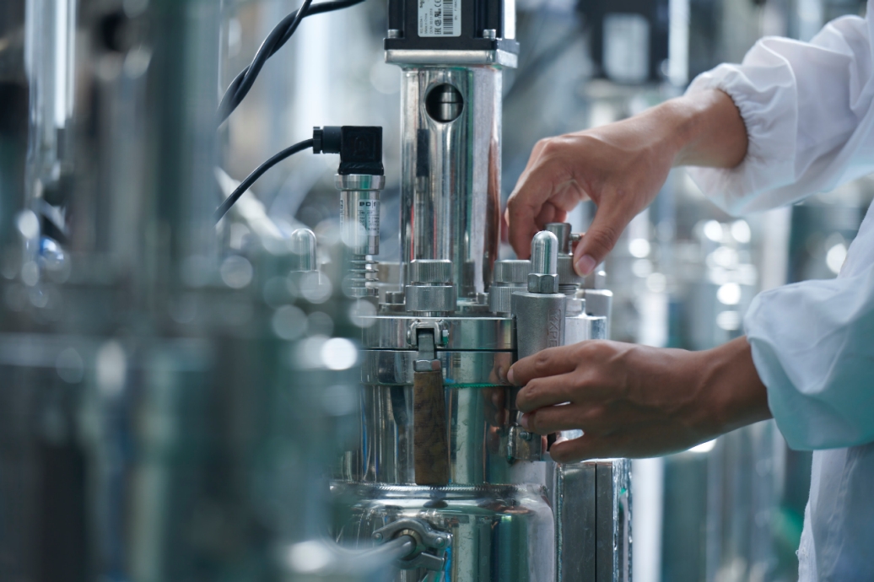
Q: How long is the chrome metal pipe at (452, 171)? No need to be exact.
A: 172mm
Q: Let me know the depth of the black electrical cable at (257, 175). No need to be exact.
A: 1007mm
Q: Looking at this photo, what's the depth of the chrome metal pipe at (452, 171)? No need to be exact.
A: 971mm
